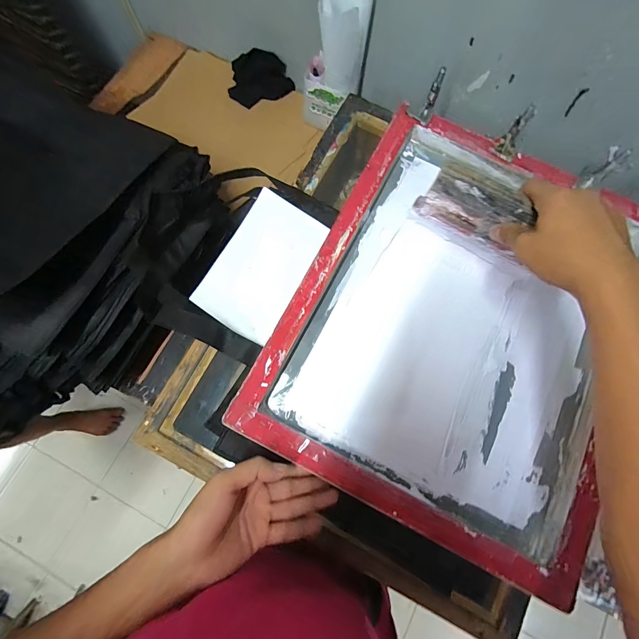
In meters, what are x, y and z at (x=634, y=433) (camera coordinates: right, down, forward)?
(0.219, 0.079, 0.232)

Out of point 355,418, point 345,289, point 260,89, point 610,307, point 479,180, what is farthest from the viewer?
point 260,89

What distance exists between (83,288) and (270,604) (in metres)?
0.420

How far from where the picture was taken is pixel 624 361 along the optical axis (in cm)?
24.7

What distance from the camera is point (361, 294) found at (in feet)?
1.477

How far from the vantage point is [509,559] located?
0.350 m

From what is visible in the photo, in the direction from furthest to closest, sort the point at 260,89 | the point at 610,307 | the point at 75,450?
the point at 75,450 > the point at 260,89 > the point at 610,307

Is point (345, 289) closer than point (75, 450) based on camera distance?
Yes

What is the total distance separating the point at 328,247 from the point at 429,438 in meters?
0.266

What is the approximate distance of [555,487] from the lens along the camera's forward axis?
0.390 metres

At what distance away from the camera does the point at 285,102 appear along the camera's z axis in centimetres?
72.2

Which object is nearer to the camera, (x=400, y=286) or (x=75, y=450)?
(x=400, y=286)

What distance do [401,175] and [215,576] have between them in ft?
1.725

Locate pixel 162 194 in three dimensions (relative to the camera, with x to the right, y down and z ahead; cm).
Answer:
(-21.4, -17.1, 45.5)

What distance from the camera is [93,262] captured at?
44.4 centimetres

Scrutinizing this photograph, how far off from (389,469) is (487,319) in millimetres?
232

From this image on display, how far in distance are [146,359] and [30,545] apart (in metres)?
1.258

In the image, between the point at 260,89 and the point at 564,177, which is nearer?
the point at 564,177

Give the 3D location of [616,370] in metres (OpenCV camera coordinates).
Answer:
(0.222, 0.038, 0.249)

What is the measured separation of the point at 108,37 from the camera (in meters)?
0.833

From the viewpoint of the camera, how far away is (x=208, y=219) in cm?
53.1

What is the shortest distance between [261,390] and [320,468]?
10.8 cm

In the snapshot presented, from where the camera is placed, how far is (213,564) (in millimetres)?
291
